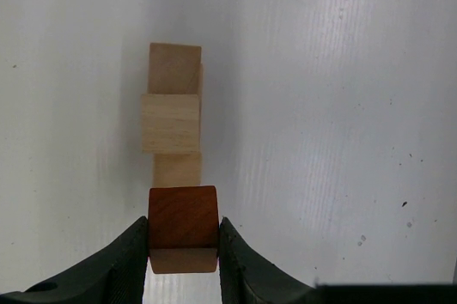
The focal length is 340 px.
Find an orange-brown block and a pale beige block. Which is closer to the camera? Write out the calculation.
Orange-brown block: at (184, 221), depth ~ 14.0 cm
Pale beige block: at (171, 117), depth ~ 16.9 cm
Depths: 14.0 < 16.9
Closer to the camera: orange-brown block
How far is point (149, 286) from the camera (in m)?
0.26
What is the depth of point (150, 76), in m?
0.19
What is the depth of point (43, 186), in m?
0.24
